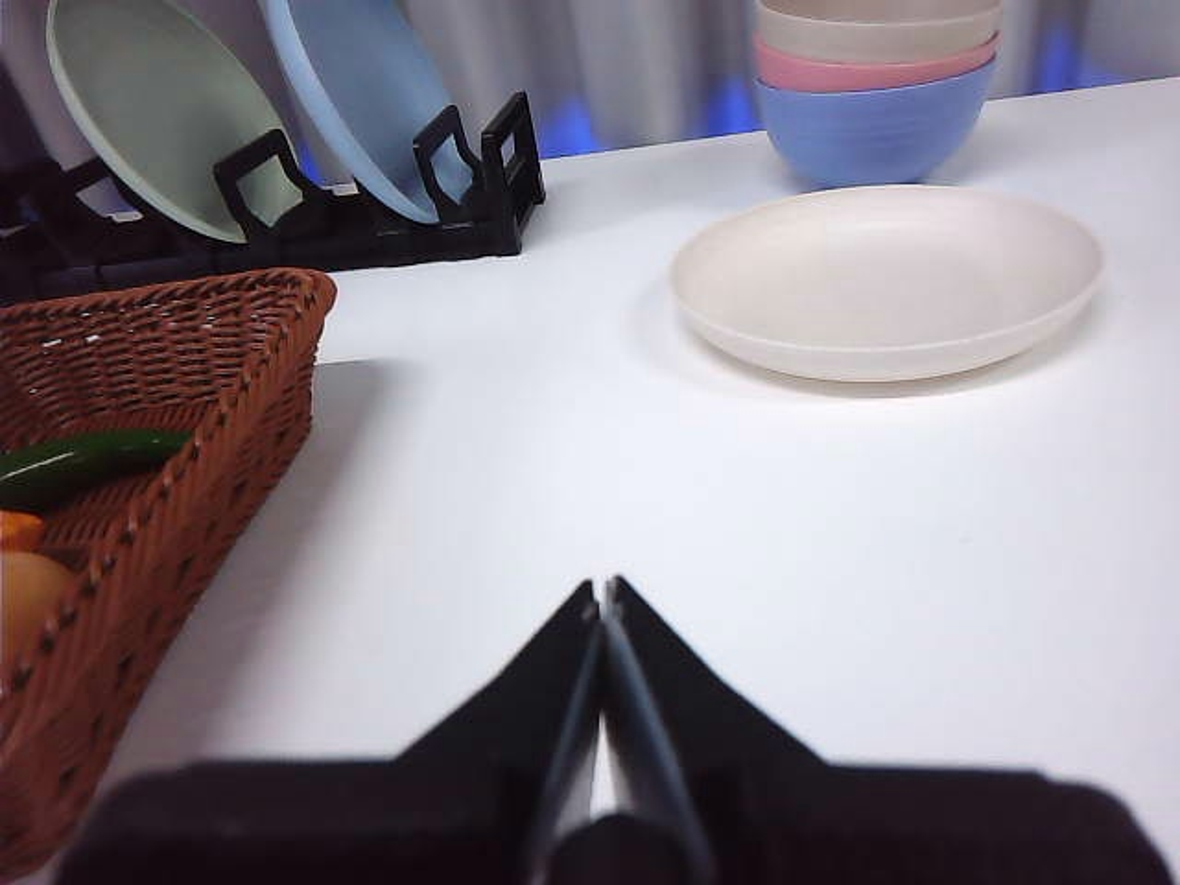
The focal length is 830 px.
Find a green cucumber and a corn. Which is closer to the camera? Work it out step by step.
Green cucumber: at (82, 465), depth ≈ 35.1 cm
Corn: at (15, 531), depth ≈ 29.4 cm
Depths: 29.4 < 35.1
Closer to the camera: corn
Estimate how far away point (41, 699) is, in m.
0.201
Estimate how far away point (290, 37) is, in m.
0.481
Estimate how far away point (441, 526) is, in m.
0.329
